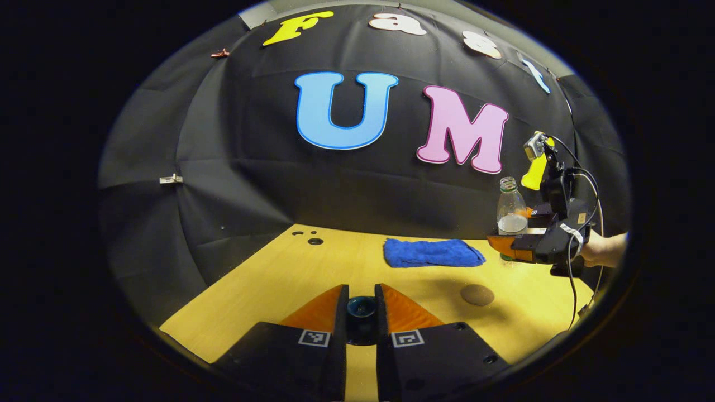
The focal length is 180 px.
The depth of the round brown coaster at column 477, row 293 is 12.4 inches.
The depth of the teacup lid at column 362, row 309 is 4.5 inches.
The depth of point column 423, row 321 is 3.1 inches.
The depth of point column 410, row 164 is 21.2 inches.
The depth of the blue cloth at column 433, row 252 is 20.4 inches.
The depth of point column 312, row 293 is 13.2 inches.
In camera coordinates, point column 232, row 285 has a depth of 11.7 inches.
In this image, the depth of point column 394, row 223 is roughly 25.4 inches.
